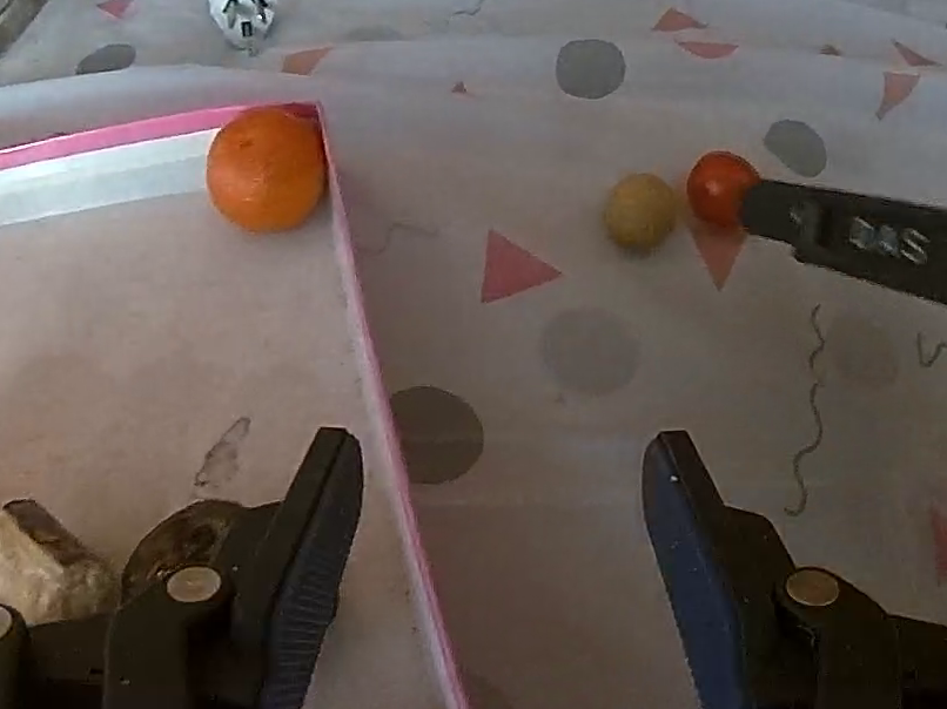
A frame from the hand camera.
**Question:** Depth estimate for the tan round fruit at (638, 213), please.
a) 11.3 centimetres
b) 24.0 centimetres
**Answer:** b)

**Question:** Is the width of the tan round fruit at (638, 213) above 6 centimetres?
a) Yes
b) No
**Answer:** b)

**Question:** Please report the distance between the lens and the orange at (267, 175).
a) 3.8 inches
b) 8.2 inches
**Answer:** b)

